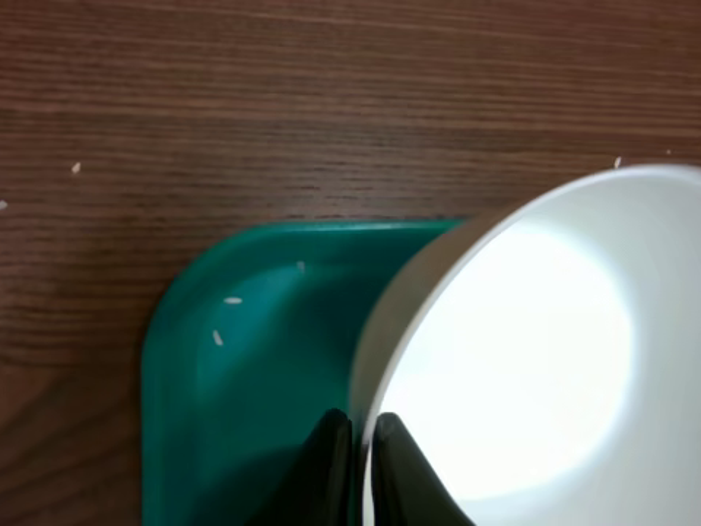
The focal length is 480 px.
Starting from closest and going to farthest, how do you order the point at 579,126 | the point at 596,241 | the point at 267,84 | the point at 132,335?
the point at 596,241, the point at 132,335, the point at 267,84, the point at 579,126

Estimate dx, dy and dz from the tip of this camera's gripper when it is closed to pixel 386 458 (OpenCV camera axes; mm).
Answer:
(4, -4, -22)

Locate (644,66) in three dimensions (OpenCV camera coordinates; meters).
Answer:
(0.147, -0.098, 0.231)

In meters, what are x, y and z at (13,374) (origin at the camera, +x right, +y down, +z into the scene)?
(-0.110, 0.037, 0.157)

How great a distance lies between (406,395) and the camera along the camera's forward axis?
0.13 meters

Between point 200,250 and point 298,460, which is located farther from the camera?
point 200,250

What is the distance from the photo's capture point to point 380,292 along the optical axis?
18.2 centimetres

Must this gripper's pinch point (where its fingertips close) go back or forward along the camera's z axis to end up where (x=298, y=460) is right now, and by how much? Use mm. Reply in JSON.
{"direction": "back", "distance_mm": 24}

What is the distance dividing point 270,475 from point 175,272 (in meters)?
0.08

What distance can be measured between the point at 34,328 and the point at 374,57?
163 mm

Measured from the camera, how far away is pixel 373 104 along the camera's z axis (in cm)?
19.6

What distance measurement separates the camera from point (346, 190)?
18.9 centimetres

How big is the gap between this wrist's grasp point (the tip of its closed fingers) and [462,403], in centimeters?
4.8

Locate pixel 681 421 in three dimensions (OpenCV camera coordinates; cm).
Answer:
(9.3, 4.5, 13.0)

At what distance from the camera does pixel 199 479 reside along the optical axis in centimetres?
16.1

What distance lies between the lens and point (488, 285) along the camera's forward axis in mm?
130

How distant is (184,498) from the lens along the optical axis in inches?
6.17

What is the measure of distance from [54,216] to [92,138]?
0.03m

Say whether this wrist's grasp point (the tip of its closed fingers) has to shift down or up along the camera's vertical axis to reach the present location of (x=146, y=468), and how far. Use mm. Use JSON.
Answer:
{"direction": "down", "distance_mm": 30}

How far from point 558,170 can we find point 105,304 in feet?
0.64

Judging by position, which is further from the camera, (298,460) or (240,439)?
(240,439)

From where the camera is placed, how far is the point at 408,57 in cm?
20.2

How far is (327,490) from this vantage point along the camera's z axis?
2.55 inches

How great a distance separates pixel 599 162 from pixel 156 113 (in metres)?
0.19

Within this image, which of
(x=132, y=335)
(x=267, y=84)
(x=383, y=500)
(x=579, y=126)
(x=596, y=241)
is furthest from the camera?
(x=579, y=126)

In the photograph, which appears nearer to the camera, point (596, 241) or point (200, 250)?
point (596, 241)

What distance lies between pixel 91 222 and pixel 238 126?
63mm
